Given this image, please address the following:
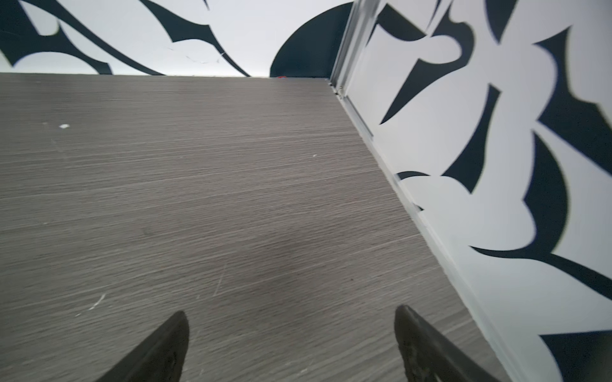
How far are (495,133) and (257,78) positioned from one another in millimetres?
363

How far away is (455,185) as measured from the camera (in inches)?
11.53

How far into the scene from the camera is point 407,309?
9.4 centimetres

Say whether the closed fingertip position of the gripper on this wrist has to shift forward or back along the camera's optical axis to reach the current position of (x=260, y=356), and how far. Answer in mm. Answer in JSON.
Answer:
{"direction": "forward", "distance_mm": 78}

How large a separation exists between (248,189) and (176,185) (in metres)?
0.081

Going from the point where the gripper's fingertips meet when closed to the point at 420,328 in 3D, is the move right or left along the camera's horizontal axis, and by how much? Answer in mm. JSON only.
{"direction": "right", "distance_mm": 48}

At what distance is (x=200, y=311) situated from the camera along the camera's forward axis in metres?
0.182

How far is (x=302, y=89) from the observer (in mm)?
405

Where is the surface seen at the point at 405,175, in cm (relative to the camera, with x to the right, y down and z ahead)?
(18.4, -2.5, 35.7)

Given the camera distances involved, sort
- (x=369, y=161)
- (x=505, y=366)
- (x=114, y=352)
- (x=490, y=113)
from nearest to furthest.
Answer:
(x=114, y=352), (x=505, y=366), (x=490, y=113), (x=369, y=161)

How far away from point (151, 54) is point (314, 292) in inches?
16.37

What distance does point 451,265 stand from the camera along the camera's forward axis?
257mm

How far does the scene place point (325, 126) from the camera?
0.356 metres

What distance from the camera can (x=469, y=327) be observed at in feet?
0.707

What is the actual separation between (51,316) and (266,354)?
16.7 centimetres

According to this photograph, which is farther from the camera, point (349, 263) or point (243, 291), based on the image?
point (349, 263)

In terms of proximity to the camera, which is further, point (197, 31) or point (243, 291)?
point (197, 31)

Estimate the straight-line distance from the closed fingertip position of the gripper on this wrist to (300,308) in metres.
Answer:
0.113

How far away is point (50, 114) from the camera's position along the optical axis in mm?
270

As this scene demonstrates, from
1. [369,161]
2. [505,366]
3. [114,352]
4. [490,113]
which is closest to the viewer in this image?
[114,352]

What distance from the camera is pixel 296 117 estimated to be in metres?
0.355

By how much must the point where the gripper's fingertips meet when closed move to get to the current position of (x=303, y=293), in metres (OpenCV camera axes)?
(0.009, 0.040, 0.110)

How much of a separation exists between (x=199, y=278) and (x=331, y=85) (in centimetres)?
42.7

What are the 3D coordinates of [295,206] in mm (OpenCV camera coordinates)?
(1, 16, 257)

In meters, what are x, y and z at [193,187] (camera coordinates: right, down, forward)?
(-0.117, -0.005, 0.247)

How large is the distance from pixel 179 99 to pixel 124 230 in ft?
0.679

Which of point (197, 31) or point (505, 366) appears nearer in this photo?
point (505, 366)
